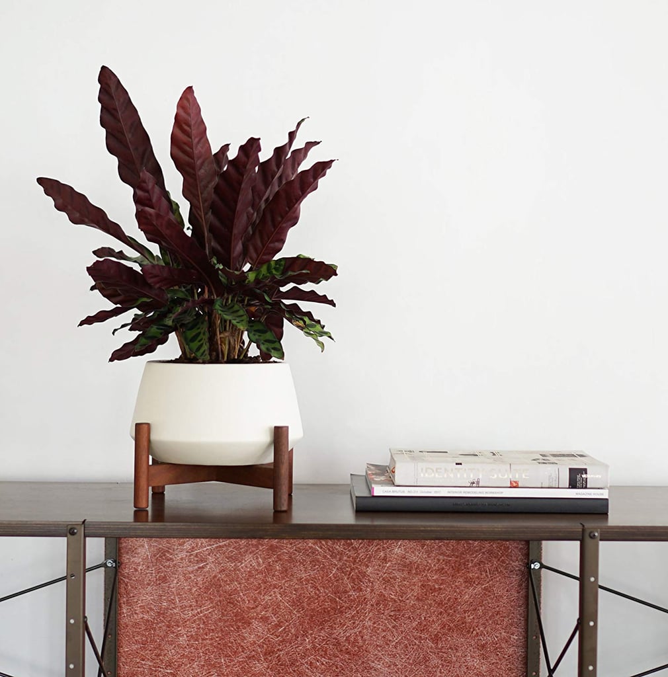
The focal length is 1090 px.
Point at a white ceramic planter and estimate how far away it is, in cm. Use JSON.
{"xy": [217, 412], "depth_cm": 126.1}
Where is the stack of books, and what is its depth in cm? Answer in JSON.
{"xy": [482, 483], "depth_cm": 128.6}
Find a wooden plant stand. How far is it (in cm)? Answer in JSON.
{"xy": [213, 473], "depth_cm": 132.3}
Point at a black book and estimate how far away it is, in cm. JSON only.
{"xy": [466, 503], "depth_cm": 128.0}
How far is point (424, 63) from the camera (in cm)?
152.5
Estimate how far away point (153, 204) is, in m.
1.21
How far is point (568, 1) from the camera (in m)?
1.53
